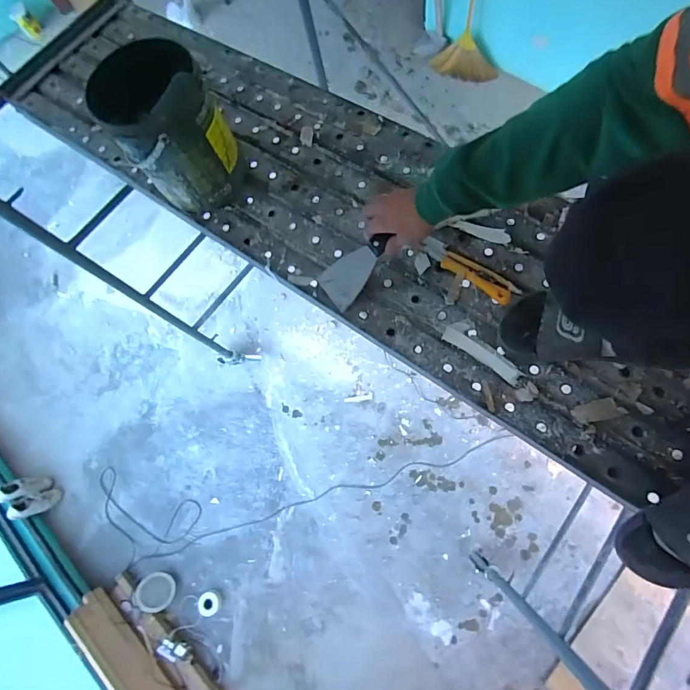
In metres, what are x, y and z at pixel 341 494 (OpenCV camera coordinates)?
(-0.012, 0.827, 2.312)

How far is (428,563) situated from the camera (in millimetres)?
2130

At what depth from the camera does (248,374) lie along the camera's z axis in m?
2.627

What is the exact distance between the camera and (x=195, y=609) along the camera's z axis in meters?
2.189

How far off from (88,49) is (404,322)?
40.27 inches

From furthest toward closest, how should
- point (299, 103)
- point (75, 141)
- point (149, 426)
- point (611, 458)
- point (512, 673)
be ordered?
point (149, 426) > point (512, 673) > point (75, 141) > point (299, 103) > point (611, 458)

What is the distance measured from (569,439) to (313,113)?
74.3 cm

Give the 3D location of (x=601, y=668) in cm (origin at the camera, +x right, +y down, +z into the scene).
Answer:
(119.3, 150.2, 187.6)

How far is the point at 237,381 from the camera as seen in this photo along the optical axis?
8.559ft

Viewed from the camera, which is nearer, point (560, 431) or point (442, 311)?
point (560, 431)

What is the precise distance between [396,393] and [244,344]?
3.305 feet

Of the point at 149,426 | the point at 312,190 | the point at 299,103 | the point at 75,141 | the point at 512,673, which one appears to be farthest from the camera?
the point at 149,426

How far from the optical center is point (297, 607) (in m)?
2.149

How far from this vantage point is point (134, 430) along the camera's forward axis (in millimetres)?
2588

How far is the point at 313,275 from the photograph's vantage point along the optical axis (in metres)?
0.708

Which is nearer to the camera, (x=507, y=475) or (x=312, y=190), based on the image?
(x=312, y=190)

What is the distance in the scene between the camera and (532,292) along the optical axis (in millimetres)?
627

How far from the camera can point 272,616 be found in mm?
2132

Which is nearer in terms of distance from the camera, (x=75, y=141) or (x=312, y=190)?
(x=312, y=190)

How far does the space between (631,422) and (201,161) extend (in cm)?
75.1

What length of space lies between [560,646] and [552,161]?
4.170 ft

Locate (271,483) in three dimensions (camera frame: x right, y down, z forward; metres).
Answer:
(-0.410, 0.780, 2.375)

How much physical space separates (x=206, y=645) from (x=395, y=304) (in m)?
2.271
